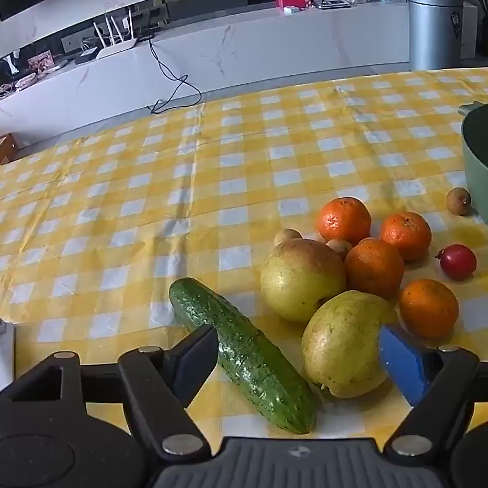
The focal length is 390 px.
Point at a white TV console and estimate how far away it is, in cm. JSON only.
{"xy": [213, 57], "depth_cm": 161.1}
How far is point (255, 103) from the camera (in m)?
0.595
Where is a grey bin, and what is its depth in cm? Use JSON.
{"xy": [435, 28], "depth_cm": 144.0}
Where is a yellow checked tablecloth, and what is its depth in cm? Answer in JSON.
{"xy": [140, 182], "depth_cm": 47.0}
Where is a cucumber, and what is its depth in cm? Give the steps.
Position in the image: (245, 355)
Edge pixels: (224, 372), (265, 336)
Apparent size = √((265 − 224)² + (372 − 336)²) = 55 px
True size ≈ 3.7 cm
Distance = focal length × true size / apparent size = 390 × 3.7 / 55 = 26.2 cm
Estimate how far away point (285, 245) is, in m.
0.283
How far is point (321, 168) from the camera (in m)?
0.444
